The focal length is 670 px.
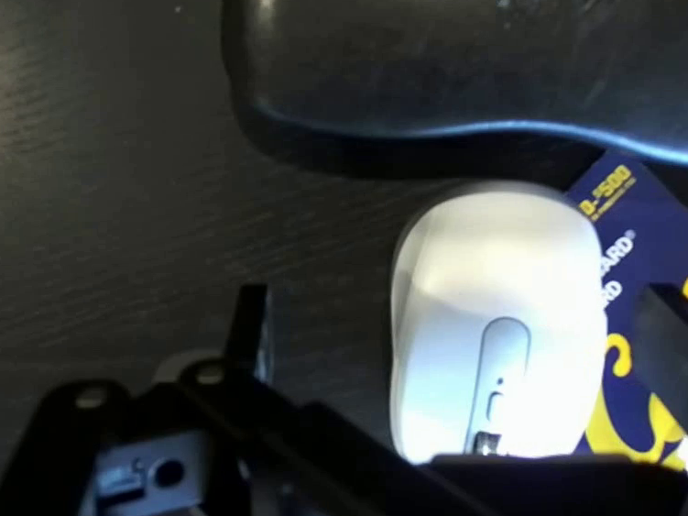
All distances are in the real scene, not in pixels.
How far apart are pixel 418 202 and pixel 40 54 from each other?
0.13m

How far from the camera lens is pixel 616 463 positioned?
9.9cm

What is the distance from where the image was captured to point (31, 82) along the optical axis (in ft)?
0.69

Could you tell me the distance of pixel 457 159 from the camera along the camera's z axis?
0.21 m

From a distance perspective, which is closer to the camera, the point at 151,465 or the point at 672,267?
the point at 151,465

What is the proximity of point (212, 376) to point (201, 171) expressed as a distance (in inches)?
4.53

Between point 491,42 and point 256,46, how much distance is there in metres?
0.06

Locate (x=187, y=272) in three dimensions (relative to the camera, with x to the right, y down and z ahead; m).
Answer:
(-0.052, 0.005, 0.222)

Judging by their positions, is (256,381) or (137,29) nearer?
(256,381)

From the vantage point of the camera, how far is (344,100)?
0.560 ft

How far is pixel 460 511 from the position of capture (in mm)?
77

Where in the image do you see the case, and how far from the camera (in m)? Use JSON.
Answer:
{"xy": [557, 33], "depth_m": 0.163}

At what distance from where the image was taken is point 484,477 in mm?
94

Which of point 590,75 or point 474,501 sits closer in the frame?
point 474,501

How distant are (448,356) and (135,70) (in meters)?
0.13

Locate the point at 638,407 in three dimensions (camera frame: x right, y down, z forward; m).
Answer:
(0.096, 0.049, 0.222)

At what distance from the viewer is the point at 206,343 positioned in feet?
0.75

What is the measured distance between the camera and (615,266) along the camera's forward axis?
0.704 feet

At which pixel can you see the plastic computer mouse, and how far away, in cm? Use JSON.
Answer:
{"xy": [501, 299], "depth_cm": 18.6}

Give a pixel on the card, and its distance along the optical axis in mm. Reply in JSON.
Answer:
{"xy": [657, 238], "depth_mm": 214}
